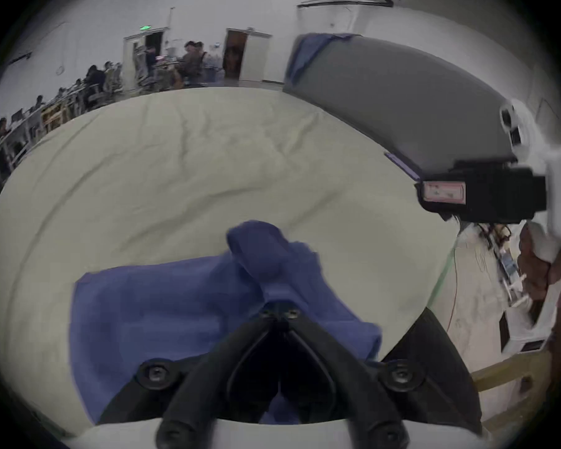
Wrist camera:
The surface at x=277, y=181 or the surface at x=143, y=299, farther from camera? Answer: surface at x=277, y=181
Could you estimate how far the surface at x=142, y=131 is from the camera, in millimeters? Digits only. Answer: 348
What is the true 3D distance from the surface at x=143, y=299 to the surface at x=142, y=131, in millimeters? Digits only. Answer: 486
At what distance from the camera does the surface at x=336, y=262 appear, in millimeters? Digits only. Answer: 222
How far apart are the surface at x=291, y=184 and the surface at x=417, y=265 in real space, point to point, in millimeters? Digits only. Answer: 271
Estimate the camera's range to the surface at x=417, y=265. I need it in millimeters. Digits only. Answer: 247
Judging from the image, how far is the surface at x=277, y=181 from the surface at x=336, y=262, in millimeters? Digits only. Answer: 168
